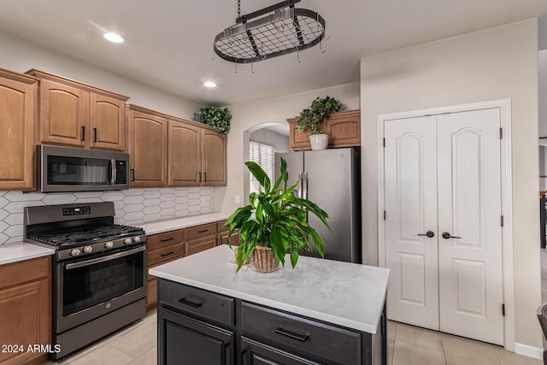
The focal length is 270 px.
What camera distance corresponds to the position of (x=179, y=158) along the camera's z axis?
377 centimetres

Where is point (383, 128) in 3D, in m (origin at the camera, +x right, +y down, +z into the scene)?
(1.15, -0.56, 2.85)

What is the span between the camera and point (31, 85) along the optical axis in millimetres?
2293

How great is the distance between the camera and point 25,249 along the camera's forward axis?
2219 mm

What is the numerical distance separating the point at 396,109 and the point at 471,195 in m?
1.06

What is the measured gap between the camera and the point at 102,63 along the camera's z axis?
119 inches

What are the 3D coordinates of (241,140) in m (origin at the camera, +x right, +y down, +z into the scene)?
(-0.53, -0.70, 4.54)

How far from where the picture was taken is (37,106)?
2.34 m

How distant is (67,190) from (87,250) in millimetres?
618

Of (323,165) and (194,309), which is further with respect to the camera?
(323,165)

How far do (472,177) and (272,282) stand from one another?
2151 mm

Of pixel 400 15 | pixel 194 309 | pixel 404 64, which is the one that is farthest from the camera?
pixel 404 64

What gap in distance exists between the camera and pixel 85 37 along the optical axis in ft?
8.09

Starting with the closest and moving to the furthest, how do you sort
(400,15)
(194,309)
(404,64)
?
(194,309)
(400,15)
(404,64)

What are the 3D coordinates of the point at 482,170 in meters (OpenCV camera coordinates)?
(1.86, -0.11, 2.43)

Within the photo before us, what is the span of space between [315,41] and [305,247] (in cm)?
111

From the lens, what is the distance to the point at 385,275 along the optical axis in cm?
158

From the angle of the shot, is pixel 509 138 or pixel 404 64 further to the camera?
pixel 404 64

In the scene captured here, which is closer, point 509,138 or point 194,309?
point 194,309

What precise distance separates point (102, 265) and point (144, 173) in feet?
3.89

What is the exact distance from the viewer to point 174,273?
5.18 feet

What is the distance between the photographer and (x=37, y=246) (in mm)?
2324

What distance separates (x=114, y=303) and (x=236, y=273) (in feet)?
5.82
